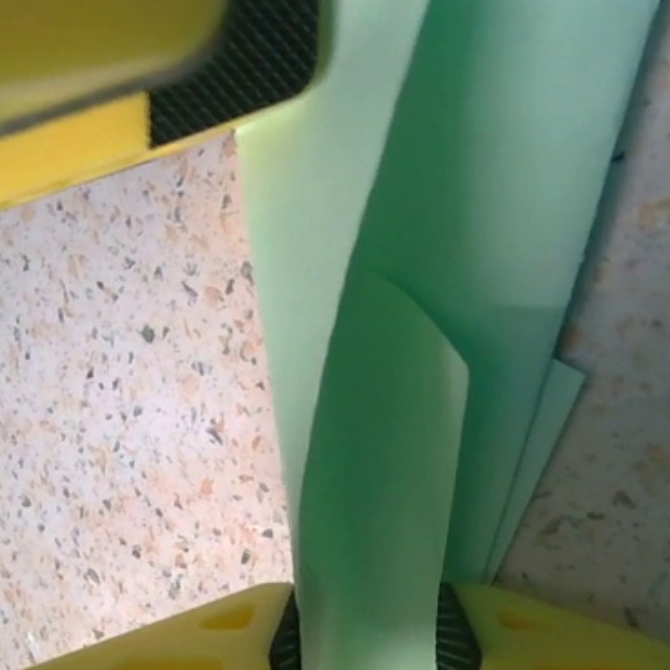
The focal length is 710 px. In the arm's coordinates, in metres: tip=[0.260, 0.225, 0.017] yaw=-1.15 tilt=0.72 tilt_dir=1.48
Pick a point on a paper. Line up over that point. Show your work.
Paper: at (396, 456)
Going straight down, the gripper lands at: (393, 604)
Gap right in the image: about 0.002 m
Gap up in the image: about 0.021 m
Image right, in the arm's axes = (cos(yaw), sin(yaw)) = (cos(-1.15), sin(-1.15)) = (0.408, -0.913)
Image up, in the arm's axes = (-sin(yaw), cos(yaw)) = (0.913, 0.408)
Move = gap right * image right + gap up * image up = 0.002 * (0.408, -0.913) + 0.021 * (0.913, 0.408) = (0.020, 0.007) m
New position = tip + move = (0.260, 0.225) + (0.020, 0.007) = (0.280, 0.232) m
Length of the move = sqrt(0.020^2 + 0.007^2) = 0.021 m
Lined up before the move (within 0.02 m)? 0.021 >= 0.02, so no
